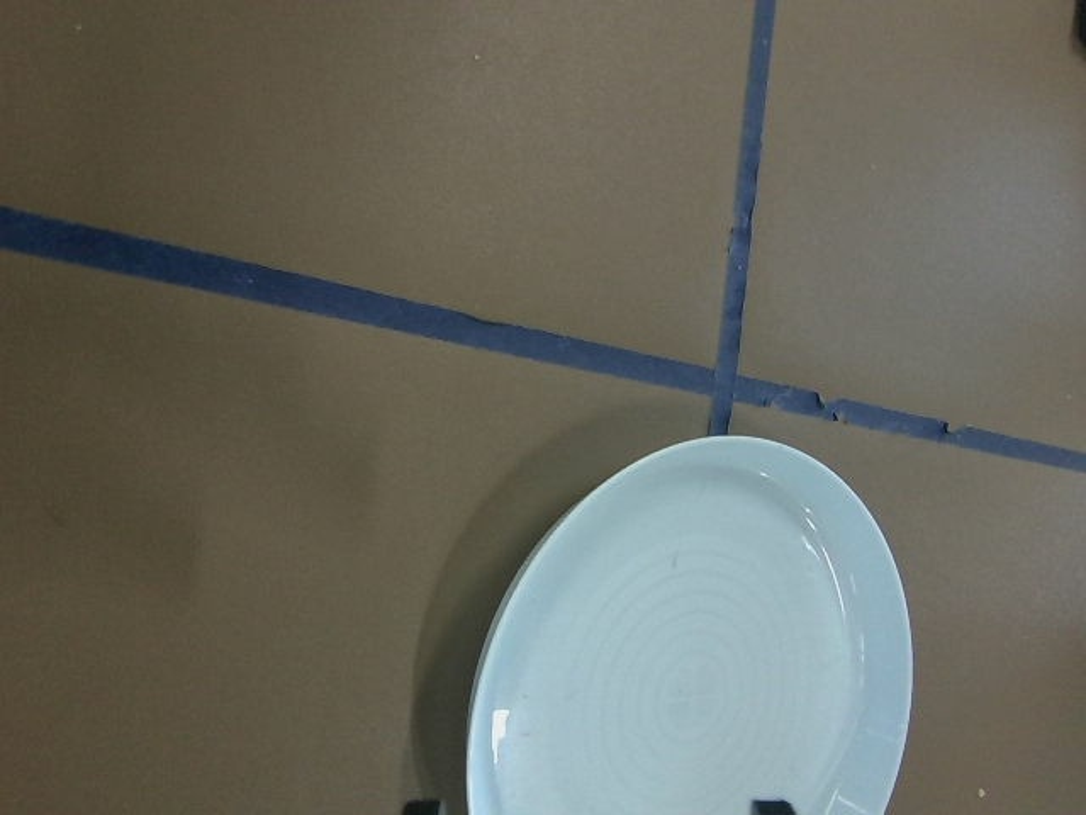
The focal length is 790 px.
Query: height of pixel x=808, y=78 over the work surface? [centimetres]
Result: 0.0 cm
